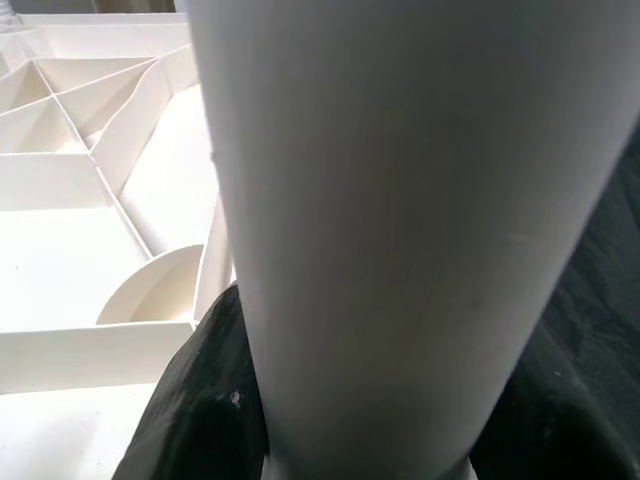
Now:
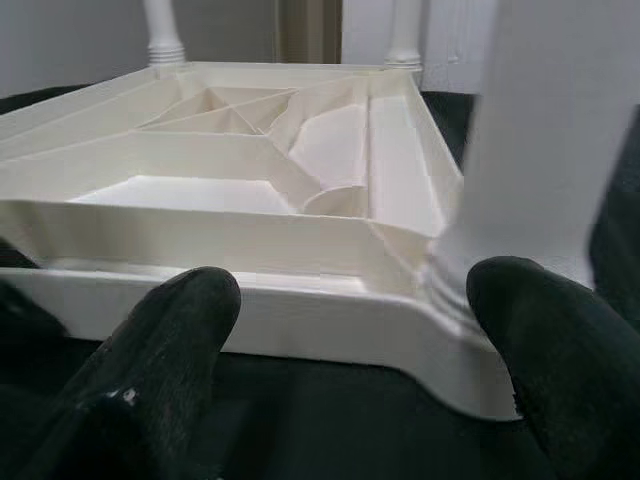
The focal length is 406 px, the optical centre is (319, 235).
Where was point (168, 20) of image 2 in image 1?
out of view
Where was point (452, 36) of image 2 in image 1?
out of view
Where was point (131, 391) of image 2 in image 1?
on the gripper
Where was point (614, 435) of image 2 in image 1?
on the gripper
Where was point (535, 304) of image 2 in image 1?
on the gripper
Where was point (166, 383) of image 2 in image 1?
on the gripper
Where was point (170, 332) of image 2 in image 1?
on the gripper
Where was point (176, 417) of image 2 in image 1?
on the gripper
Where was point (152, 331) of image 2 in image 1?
on the gripper
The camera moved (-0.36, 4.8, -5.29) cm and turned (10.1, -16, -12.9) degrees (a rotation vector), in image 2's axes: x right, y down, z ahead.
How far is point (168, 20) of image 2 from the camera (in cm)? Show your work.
Same point in image 1: out of view, so can't triangulate
Estimated depth ≈ 47.1 cm
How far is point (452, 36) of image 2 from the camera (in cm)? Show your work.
Same point in image 1: out of view, so can't triangulate
Estimated depth ≈ 46.5 cm
